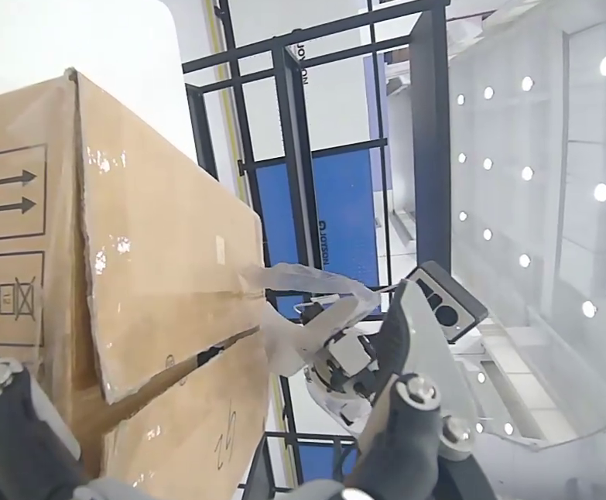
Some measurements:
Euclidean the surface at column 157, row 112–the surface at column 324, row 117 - 256.5 centimetres.
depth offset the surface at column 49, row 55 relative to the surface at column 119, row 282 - 16.2 centimetres.
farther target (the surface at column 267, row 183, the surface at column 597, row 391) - The surface at column 597, row 391.
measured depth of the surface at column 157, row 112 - 51.0 centimetres.
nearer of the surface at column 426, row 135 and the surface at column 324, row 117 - The surface at column 426, row 135.
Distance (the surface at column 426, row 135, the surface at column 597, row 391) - 469.5 centimetres.
